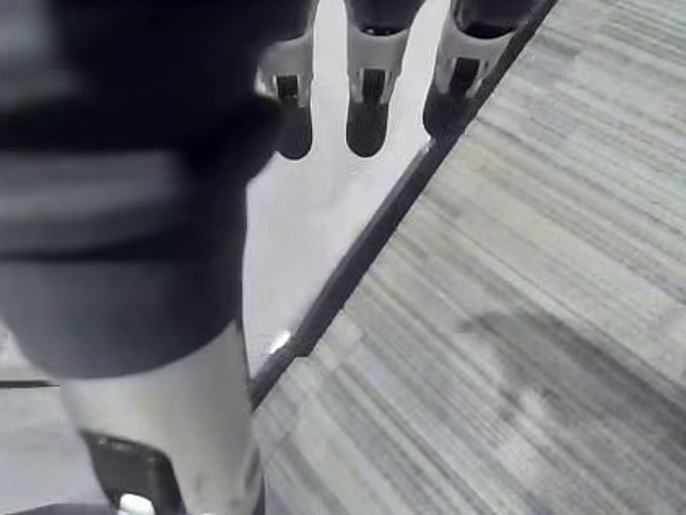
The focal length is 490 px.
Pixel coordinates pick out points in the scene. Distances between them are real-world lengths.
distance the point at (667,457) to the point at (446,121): 21.7 inches
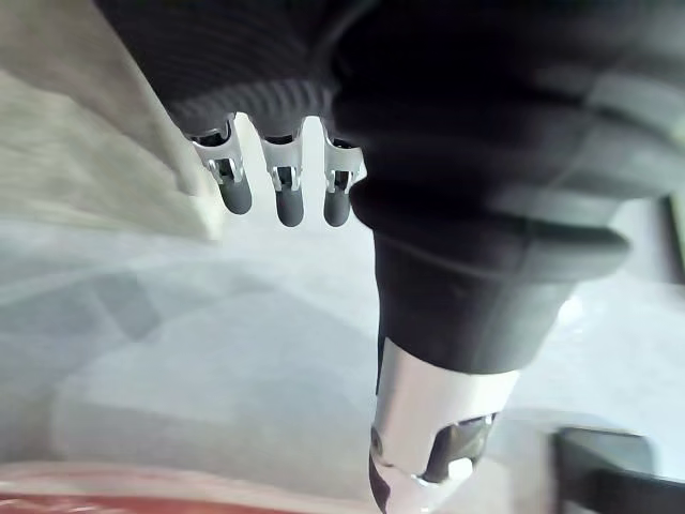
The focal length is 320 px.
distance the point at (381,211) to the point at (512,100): 1.1 inches
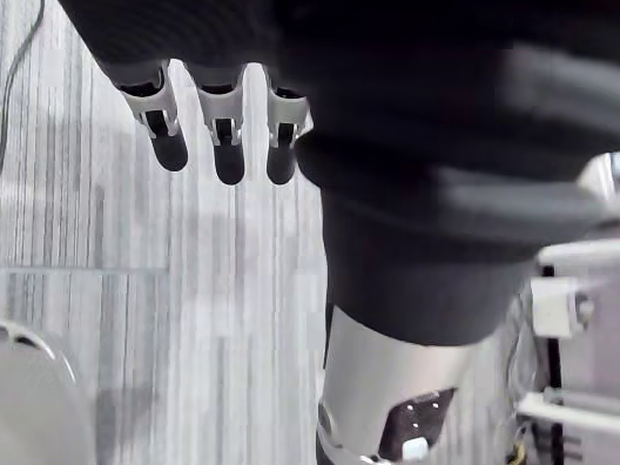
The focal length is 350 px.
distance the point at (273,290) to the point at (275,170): 25.3 inches
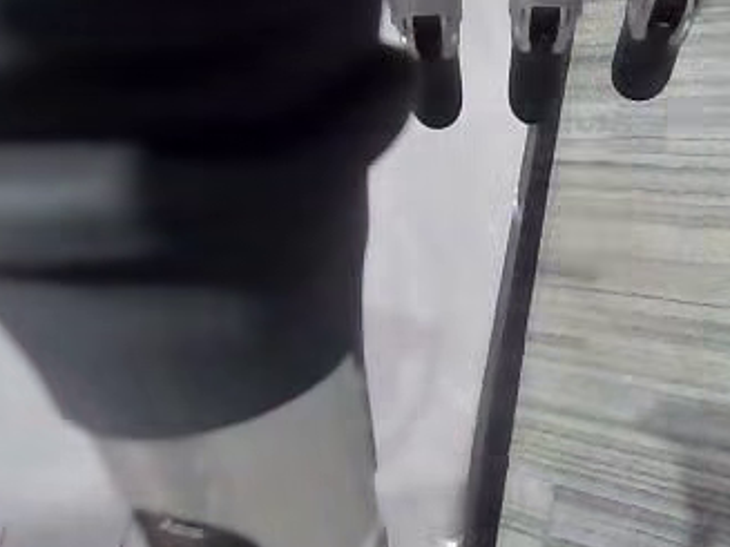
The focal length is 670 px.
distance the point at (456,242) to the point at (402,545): 10.8 inches
